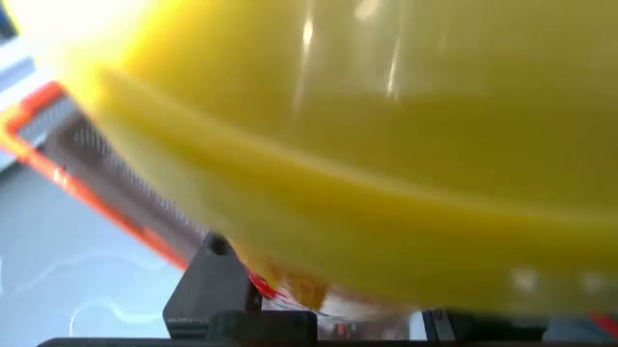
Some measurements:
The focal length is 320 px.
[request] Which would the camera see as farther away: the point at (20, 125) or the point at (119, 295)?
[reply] point at (119, 295)
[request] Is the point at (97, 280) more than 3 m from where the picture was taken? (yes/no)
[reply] No.
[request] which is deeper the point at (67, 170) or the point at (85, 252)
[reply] point at (85, 252)
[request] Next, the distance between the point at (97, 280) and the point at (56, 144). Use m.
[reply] 1.0
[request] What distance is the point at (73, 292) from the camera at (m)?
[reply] 1.2
